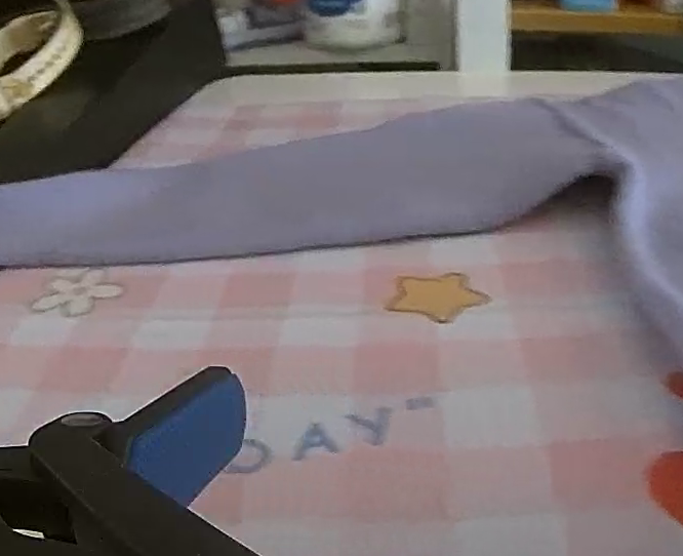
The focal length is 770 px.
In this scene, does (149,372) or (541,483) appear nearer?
(541,483)

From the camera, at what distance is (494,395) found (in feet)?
0.726

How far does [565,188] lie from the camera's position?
1.133ft

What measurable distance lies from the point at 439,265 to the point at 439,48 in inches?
15.48

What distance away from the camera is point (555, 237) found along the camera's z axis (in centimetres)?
30.6

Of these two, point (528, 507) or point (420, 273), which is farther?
point (420, 273)

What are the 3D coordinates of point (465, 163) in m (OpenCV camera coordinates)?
(0.059, -0.054, 0.359)

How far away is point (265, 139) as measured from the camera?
17.61 inches

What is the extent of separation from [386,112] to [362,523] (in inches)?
13.53

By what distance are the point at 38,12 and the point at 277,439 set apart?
1.248 feet

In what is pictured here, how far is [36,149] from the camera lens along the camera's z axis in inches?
15.28

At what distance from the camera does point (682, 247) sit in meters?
0.274

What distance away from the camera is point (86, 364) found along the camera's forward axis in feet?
0.822

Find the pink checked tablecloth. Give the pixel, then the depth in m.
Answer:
(282,328), 0.264 m

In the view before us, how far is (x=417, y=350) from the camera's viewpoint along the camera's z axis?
24.6 centimetres

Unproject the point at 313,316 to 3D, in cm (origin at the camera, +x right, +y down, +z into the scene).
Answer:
(-1.0, 1.4, 27.0)

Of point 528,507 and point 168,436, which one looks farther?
point 528,507

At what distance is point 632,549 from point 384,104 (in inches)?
14.94
